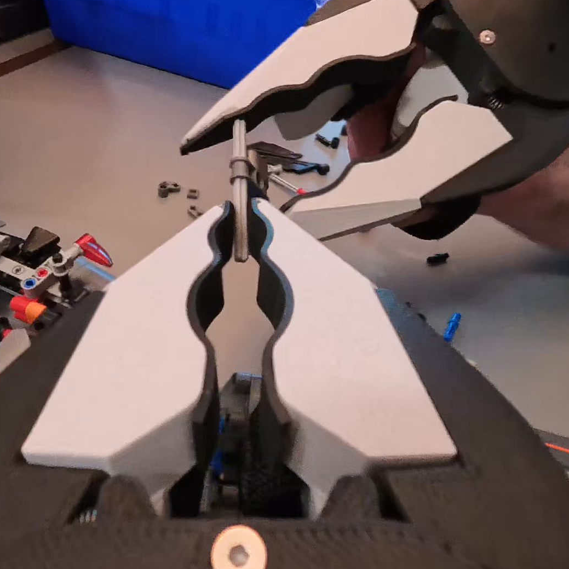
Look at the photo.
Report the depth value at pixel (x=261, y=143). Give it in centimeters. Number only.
37.1
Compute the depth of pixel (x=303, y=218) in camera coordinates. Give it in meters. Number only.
0.151
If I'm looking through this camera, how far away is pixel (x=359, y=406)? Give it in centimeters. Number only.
7.4
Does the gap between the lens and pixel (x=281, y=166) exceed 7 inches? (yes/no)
Yes.
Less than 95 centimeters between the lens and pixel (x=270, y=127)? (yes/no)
Yes.
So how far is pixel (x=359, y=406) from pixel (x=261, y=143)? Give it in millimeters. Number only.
332
